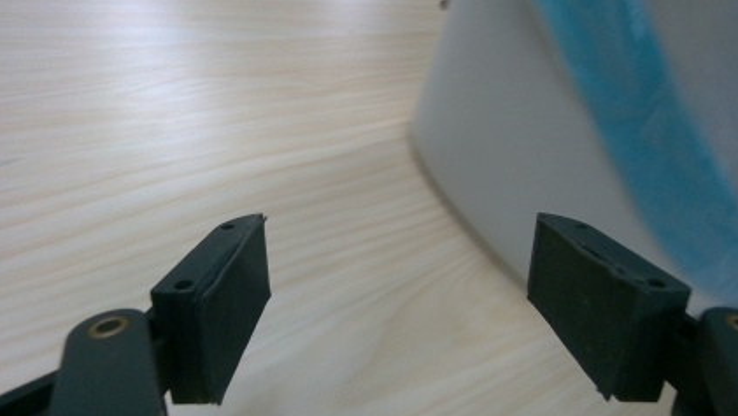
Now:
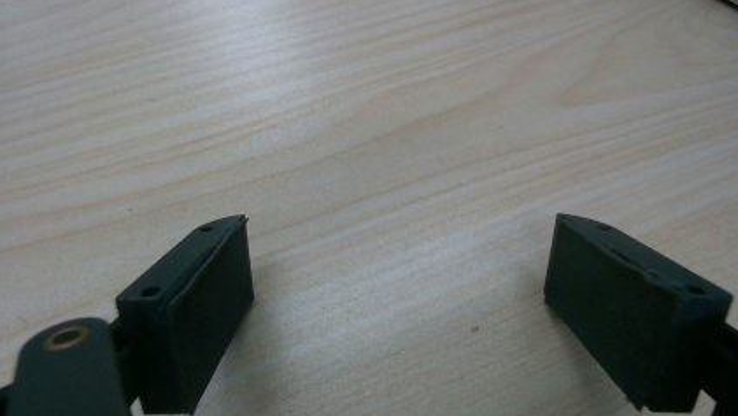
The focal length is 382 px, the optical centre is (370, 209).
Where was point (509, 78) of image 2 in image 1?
[292, 362]
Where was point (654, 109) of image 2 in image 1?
[425, 396]
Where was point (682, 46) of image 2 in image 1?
[460, 311]
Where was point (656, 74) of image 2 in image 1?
[433, 348]
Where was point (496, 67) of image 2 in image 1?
[282, 347]
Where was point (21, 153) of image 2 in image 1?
out of view
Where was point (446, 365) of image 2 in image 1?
out of view
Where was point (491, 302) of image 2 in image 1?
out of view
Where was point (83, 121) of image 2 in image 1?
out of view
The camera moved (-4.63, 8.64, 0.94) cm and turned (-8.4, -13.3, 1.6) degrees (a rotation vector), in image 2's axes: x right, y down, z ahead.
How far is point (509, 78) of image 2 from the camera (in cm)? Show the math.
In image 1: (292, 362)
Lens distortion: small
With the camera's turn undone = (292, 362) rotated by (8.4, 13.3, -1.6) degrees = (387, 299)
Shift in y = 299 − 78 = 221 px
Pixels from centre = 299 − 209 = 90 px
Depth = (focal length × move down − pixels from centre × move ahead) / shift = (382 × 8.64 − 90 × 0.94) / 221 = (3300.48 − 84.6) / 221 = 3215.88 / 221 = 14.6 cm
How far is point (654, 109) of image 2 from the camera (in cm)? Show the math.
In image 1: (425, 396)
Lens distortion: small
With the camera's turn undone = (425, 396) rotated by (8.4, 13.3, -1.6) degrees = (519, 337)
Shift in y = 337 − 109 = 228 px
Pixels from centre = 337 − 209 = 128 px
Depth = (focal length × move down − pixels from centre × move ahead) / shift = (382 × 8.64 − 128 × 0.94) / 228 = (3300.48 − 120.32) / 228 = 3180.16 / 228 = 13.9 cm
